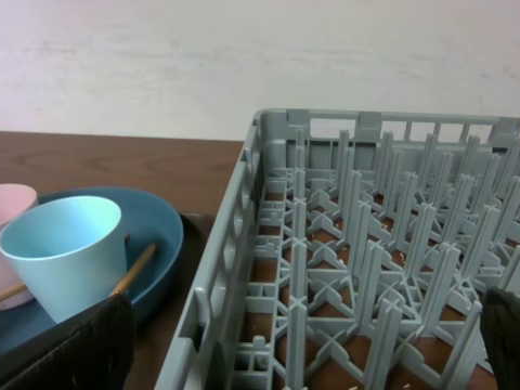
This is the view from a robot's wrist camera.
**In a sideways sweep starting at the far left edge of the camera view, does the gripper line up with the light-blue cup before or after its current spot? Format: JSON**
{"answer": "before"}

**With pixel columns counted from the left edge, is the light-blue cup's column minus the centre column negative or positive? Format: JSON**
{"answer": "negative"}

